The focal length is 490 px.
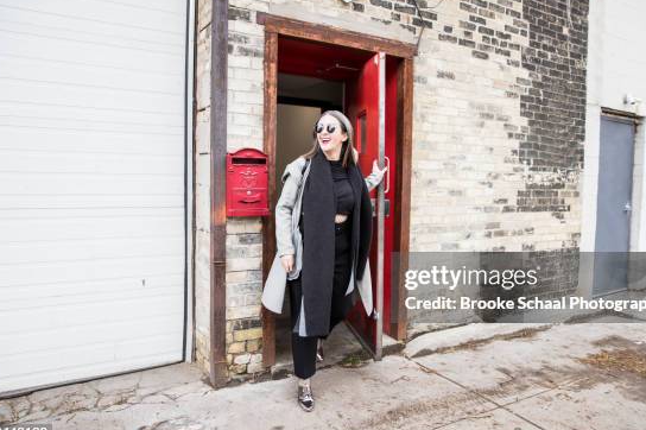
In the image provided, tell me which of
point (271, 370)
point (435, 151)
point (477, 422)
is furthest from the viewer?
point (435, 151)

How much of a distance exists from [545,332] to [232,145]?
370 centimetres

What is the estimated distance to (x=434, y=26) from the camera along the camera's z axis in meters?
4.39

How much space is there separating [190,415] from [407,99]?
117 inches

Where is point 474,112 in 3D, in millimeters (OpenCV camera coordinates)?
(1466, -995, 4723)

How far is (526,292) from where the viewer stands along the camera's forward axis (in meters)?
5.27

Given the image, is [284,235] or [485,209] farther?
[485,209]

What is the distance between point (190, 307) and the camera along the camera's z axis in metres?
3.80

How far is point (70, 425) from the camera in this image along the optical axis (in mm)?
2965

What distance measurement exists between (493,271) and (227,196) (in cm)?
297

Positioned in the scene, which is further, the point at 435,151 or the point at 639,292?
the point at 639,292

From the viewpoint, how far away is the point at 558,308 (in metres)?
5.53

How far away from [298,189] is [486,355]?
234cm

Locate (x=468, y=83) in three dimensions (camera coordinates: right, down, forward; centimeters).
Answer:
(139, -126, 466)

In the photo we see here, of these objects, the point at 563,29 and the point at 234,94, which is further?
the point at 563,29

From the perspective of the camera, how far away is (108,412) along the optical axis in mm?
3112

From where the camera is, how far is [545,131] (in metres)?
5.34

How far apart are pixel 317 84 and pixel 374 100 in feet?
6.20

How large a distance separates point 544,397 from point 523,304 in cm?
187

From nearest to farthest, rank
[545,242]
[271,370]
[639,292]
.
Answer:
[271,370]
[545,242]
[639,292]

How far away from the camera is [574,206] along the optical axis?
5.65m

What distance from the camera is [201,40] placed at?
360cm

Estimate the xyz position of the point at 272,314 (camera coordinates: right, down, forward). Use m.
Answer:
(-0.37, 0.73, 3.63)
